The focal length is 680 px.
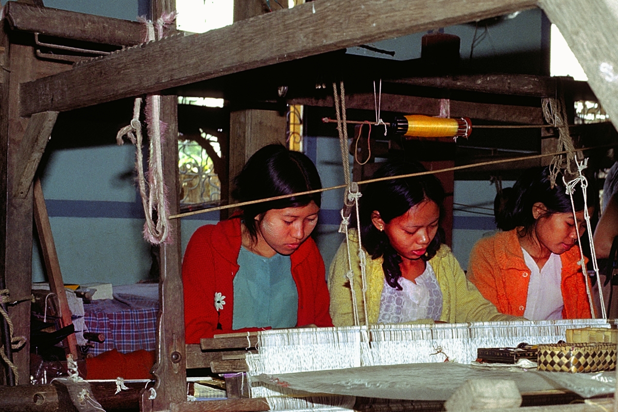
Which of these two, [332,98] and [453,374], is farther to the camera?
[332,98]

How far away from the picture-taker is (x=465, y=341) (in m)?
2.15

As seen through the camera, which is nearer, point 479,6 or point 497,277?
point 479,6

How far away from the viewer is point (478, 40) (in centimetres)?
768

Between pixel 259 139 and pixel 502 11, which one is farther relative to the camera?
pixel 259 139

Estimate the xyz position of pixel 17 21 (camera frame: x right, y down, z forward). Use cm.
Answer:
(-99, -63, 232)

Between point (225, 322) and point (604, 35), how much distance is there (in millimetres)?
2032

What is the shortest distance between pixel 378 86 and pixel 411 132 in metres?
0.64

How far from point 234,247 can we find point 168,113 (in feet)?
3.34

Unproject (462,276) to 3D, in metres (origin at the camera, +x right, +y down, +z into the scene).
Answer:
(0.72, 0.33, 3.20)

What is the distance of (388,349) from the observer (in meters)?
2.03

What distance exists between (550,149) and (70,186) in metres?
4.29

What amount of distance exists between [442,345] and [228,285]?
3.46ft

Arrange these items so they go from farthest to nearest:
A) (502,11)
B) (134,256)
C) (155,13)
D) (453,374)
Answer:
1. (134,256)
2. (155,13)
3. (453,374)
4. (502,11)

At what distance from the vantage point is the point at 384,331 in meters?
2.05

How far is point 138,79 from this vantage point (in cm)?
201

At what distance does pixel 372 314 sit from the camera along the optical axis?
9.75 feet

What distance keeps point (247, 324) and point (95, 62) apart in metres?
1.26

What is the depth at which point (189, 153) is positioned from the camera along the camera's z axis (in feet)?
21.6

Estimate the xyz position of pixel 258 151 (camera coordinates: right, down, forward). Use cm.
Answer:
(-22, -24, 296)

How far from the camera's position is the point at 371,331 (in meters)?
2.03

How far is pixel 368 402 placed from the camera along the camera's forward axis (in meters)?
1.96

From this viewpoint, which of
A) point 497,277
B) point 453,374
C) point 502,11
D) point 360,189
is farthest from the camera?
point 360,189
